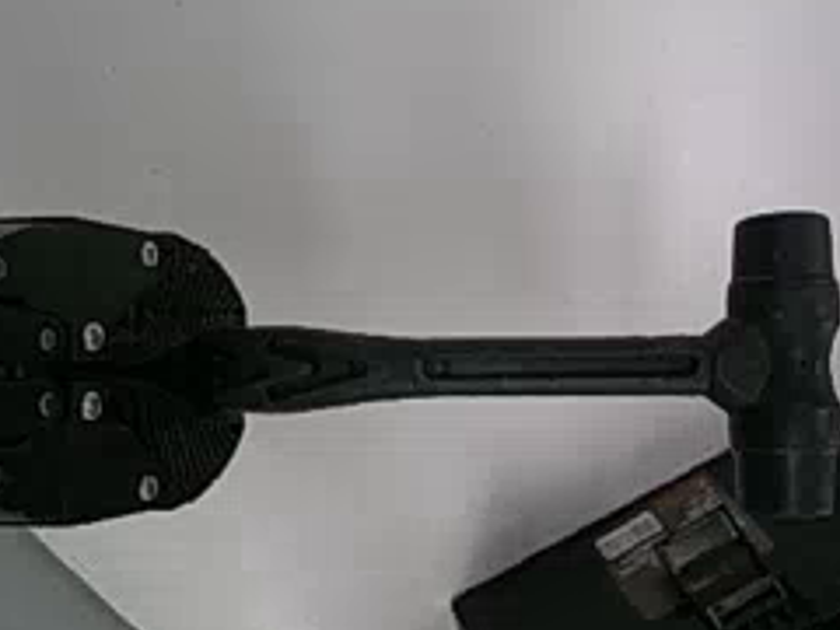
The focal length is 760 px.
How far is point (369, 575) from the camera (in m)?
0.483
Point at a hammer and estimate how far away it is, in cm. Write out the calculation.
Location: (754, 365)
Endpoints: (222, 380), (828, 363)
Size in the image = √((828 - 222)² + (380 - 363)²) = 606 px
True size ≈ 13.8 cm
Distance from the camera = focal length × true size / size in the image = 760 × 13.8 / 606 = 17.3 cm
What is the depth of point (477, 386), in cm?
18.0
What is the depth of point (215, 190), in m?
0.295
